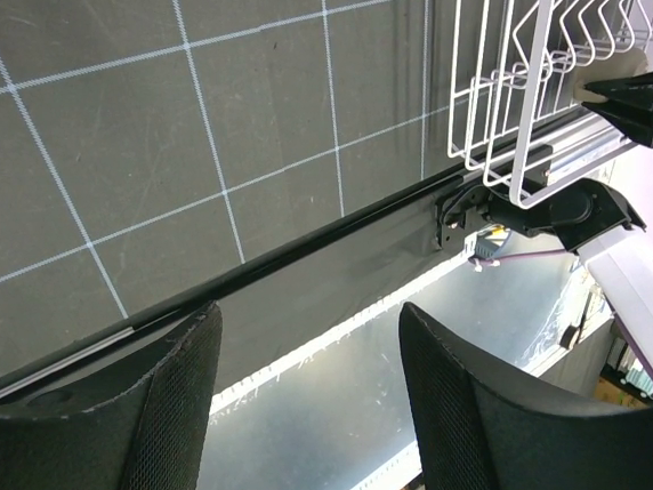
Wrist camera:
pixel (x=410, y=187) distance from lens: 18.9 in
nearest to cam (pixel (x=47, y=93)|pixel (x=388, y=55)): pixel (x=47, y=93)
pixel (x=638, y=326) depth (from camera): 16.3 in
